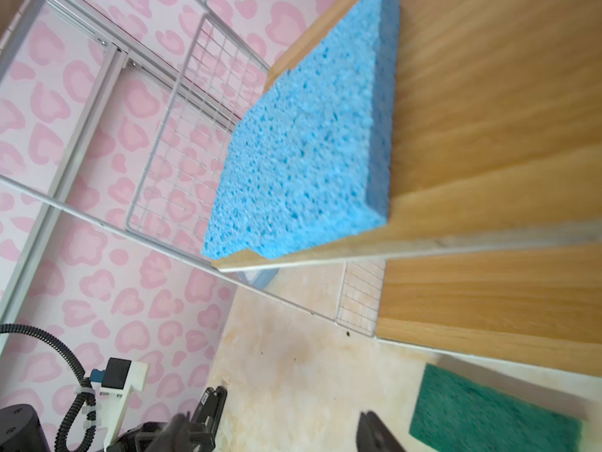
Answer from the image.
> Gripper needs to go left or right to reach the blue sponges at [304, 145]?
right
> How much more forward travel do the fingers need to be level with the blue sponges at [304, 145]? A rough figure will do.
10 centimetres
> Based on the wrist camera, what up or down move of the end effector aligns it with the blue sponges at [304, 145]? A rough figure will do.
up: 7 centimetres
